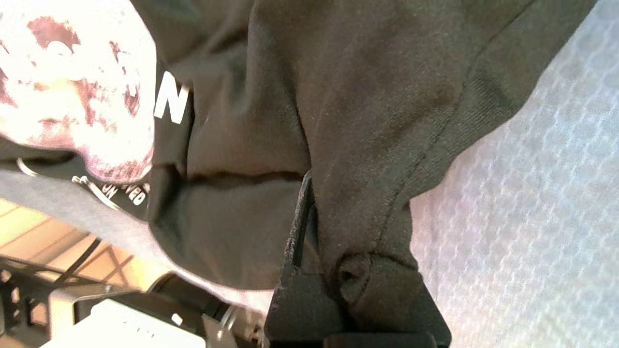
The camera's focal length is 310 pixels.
Input: If I'm looking through this camera, how far away is pixel (272, 253)? Give it in millimeters. Just the number.
Output: 145
Input: Work out how far pixel (281, 184) is from the camera's viewpoint. Give it in millimeters. Just the number.
Output: 138
Input: From this vantage point, how far off is pixel (595, 314)? Give it in millimeters. Just the number.
Output: 150
Input: For this image, is pixel (420, 246) less than 400 mm away from the camera? Reply YES or NO.
Output: YES
Input: Which object, pixel (582, 112) or pixel (580, 275), has more distance to the camera?
Output: pixel (580, 275)
Input: What's the distance from my viewpoint to pixel (272, 149)? Give it in millimeters. Just the number.
Output: 126
Input: Pixel (272, 253) to pixel (272, 149), how far? Give it in millimeters. Just the number.
Output: 50
Input: Distance between pixel (580, 275) and pixel (281, 184) please
Give it in millimeters. Just the number.
Output: 147
